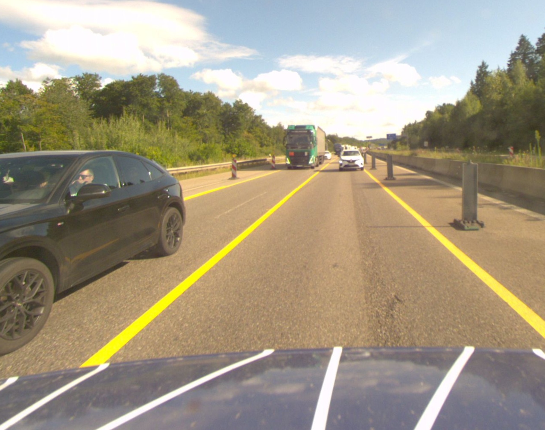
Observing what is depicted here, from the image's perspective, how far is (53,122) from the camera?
64.1 meters

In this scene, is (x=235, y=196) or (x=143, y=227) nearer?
(x=143, y=227)

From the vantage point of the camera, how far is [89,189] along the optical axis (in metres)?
5.23

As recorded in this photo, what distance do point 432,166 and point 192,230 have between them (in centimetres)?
1875

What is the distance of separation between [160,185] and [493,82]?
73.2 m

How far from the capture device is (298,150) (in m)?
32.2

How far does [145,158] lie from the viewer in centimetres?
4385

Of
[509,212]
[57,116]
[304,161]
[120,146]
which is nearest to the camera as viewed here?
[509,212]

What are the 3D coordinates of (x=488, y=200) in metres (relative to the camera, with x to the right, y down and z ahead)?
(6.38, -0.36, 10.65)

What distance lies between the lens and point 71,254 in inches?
170

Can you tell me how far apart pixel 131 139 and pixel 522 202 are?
43265 millimetres

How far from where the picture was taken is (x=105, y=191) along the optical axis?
5.09m

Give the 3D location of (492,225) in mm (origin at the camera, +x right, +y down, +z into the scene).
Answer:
(4553, 256, 7509)

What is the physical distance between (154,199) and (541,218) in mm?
7810

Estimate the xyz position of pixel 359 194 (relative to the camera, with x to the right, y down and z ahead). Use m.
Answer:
(3.22, -0.74, 13.89)

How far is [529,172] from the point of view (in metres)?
10.3

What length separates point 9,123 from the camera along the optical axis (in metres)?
53.0

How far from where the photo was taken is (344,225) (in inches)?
335

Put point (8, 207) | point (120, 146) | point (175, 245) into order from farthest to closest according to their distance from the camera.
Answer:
1. point (120, 146)
2. point (175, 245)
3. point (8, 207)

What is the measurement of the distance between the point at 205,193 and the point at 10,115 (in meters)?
51.1

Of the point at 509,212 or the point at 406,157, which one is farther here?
the point at 406,157

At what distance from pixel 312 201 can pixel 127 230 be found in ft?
26.9
